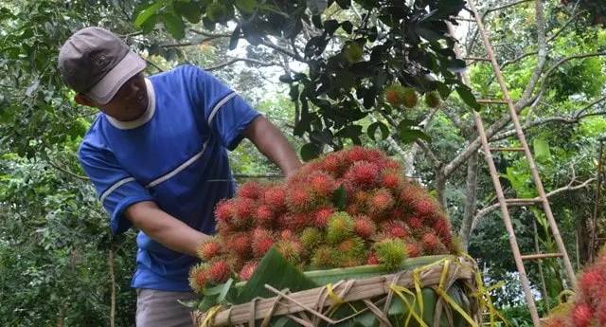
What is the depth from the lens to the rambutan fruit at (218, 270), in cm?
116.4
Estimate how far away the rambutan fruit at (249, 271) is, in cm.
113.8
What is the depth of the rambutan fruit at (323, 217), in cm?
114.8
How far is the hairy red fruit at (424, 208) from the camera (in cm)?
118.8
